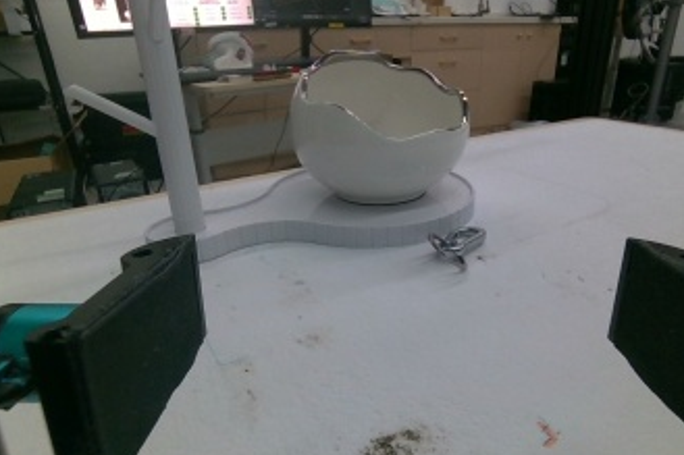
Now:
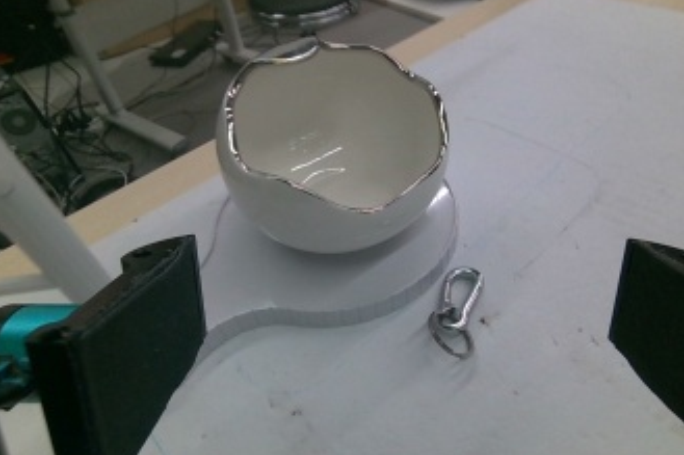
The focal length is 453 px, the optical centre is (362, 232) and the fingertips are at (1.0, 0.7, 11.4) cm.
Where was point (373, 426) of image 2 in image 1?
[362, 296]
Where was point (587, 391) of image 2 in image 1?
[565, 301]
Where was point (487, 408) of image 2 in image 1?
[469, 299]
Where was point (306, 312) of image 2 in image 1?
[329, 228]
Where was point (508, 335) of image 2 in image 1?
[500, 267]
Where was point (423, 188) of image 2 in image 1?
[439, 139]
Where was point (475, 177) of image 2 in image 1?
[497, 192]
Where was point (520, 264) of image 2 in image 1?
[524, 236]
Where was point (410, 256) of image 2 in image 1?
[425, 211]
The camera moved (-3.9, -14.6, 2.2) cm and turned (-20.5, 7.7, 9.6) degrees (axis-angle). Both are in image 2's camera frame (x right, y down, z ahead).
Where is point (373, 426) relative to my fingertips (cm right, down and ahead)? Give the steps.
Match in image 1: (362, 296)
Lens distortion: small
Without the rotation = (362, 296) rotated by (20.5, -7.7, -9.6) degrees = (297, 137)
Shift in y = 137 - 426 = -289 px
Pixels from centre = 137 - 232 = -95 px
Depth = (focal length × move down - pixels from centre × move ahead) / shift = (453 × (-14.6) - (-95) × 2.2) / (-289) = (-6613.8 - (-209)) / (-289) = -6404.8 / (-289) = 22.2 cm
Right of the camera = (x - centre x) × depth / focal length = (373 - 362) × 22.2 / 453 = 0.5 cm
Down from the camera = (y - centre y) × depth / focal length = (426 - 232) × 22.2 / 453 = 9.5 cm
Offset = (right, down, depth) - fingertips = (0.5, 9.5, 22.2) - (1.0, 0.7, 11.4) = (-0.5, 8.8, 10.8) cm
Would the fingertips close on that exact spot? no
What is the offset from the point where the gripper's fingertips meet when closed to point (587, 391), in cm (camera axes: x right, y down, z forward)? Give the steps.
Match in image 1: (565, 301)
Lens distortion: small
Without the rotation = (565, 301) rotated by (20.5, -7.7, -9.6) degrees = (494, 109)
Shift in y = 109 - 391 = -282 px
Pixels from centre = 109 - 232 = -123 px
Depth = (focal length × move down - pixels from centre × move ahead) / shift = (453 × (-14.6) - (-123) × 2.2) / (-282) = (-6613.8 - (-270.6)) / (-282) = -6343.2 / (-282) = 22.5 cm
Right of the camera ≈ 11.3 cm
Down from the camera ≈ 8.0 cm
Offset = (right, down, depth) - fingertips = (11.3, 8.0, 22.5) - (1.0, 0.7, 11.4) = (10.3, 7.3, 11.1) cm
Would the fingertips close on that exact spot? no
